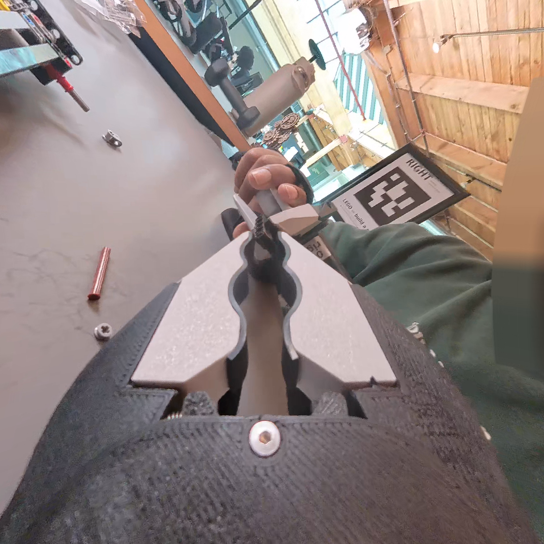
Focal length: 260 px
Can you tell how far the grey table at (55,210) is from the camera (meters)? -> Roughly 0.149 meters from the viewpoint.
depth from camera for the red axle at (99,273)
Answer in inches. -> Somewhere near 5.8 inches.
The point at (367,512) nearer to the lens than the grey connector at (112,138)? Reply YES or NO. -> YES
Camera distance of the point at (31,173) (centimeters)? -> About 14.7 centimeters.
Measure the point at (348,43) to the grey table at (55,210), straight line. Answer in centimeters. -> Close to 554.4 centimeters.
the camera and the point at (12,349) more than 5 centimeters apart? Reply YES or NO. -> YES
